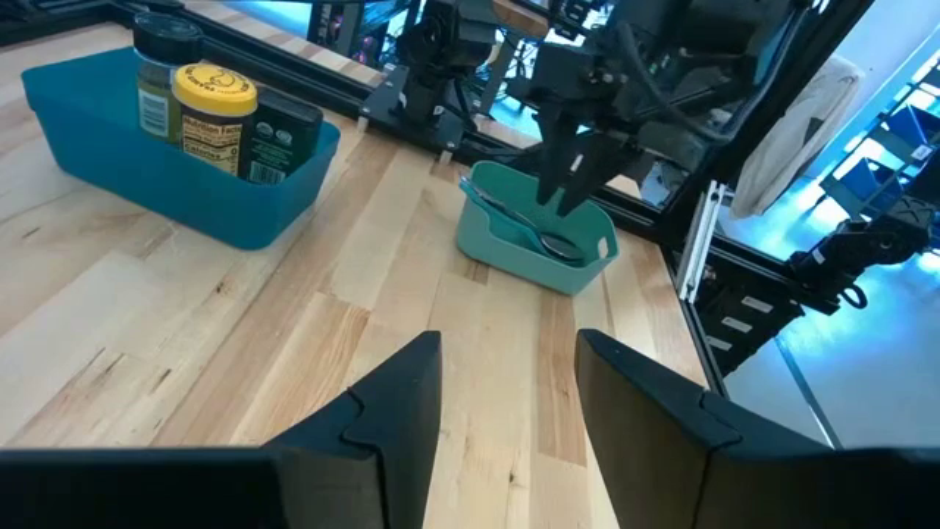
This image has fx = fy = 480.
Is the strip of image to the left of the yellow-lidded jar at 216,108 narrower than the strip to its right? yes
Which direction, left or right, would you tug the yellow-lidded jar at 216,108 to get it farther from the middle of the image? left
